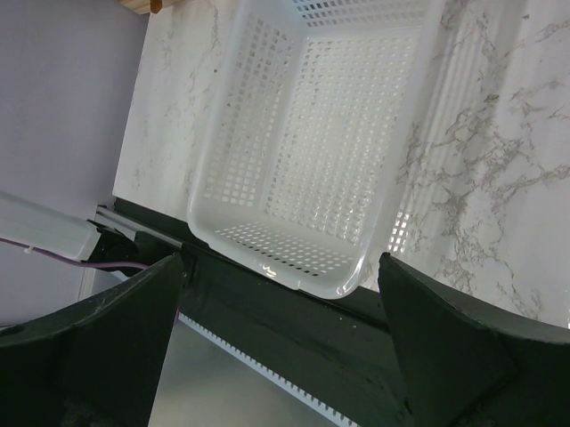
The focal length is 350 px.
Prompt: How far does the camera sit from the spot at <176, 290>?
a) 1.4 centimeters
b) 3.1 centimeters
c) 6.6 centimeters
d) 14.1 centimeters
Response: d

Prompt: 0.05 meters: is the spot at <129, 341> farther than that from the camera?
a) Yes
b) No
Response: a

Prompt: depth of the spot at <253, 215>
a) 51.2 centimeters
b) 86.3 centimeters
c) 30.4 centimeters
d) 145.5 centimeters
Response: a

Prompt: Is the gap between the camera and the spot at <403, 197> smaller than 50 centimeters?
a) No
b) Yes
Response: b

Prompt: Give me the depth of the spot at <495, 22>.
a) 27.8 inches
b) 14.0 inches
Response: b

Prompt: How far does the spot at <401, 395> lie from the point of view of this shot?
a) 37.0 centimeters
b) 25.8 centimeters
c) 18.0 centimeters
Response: a

